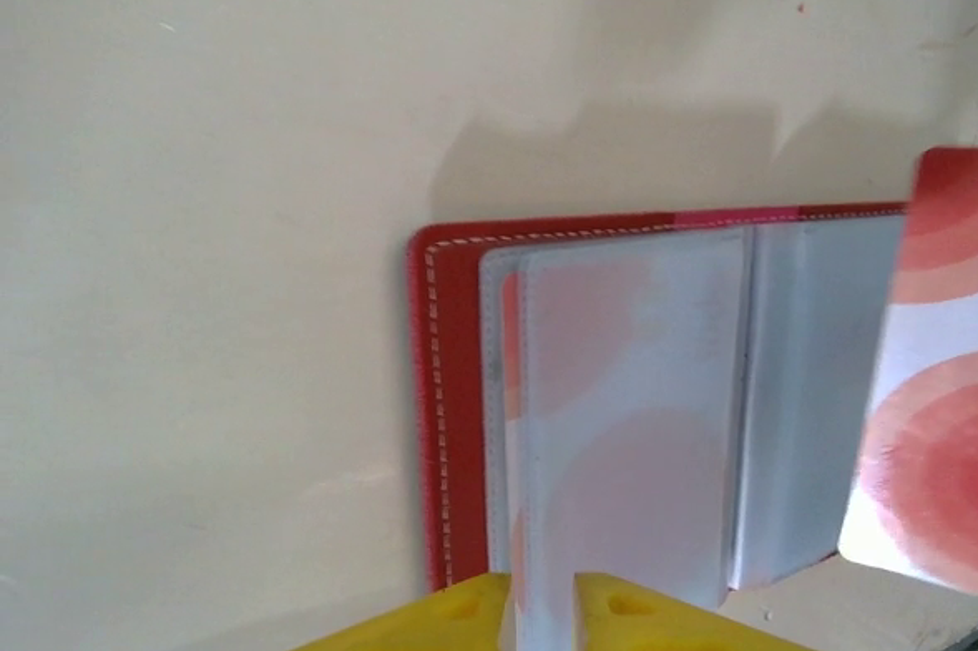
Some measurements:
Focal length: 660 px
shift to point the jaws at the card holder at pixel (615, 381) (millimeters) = right 15, up 12
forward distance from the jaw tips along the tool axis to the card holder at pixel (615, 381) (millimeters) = 47
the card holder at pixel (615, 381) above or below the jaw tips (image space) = above
